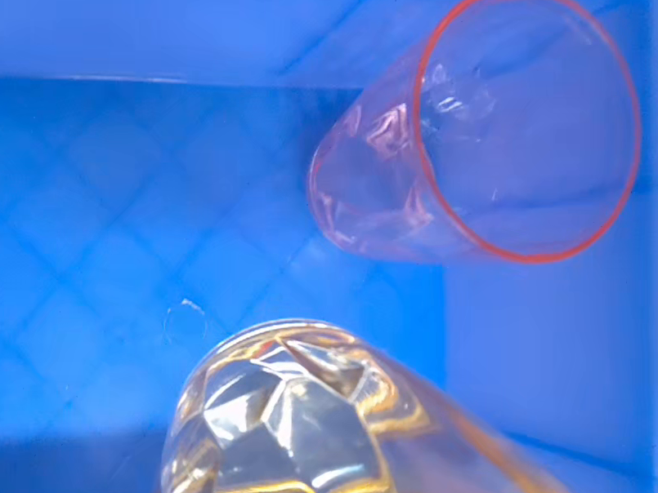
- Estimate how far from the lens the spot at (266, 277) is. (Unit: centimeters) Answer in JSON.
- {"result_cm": 26.3}
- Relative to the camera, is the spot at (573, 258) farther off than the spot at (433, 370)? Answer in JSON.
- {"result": false}
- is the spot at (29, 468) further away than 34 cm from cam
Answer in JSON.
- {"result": false}
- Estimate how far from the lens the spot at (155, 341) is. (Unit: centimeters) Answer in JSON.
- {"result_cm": 23.4}
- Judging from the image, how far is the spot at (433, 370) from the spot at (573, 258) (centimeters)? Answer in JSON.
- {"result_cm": 8.3}
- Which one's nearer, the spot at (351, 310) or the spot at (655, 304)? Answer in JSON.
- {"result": "spot at (655, 304)"}
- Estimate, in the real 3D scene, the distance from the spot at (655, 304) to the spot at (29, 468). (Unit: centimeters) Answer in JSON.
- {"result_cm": 24.0}
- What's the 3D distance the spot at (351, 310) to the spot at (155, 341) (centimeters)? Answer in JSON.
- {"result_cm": 9.8}
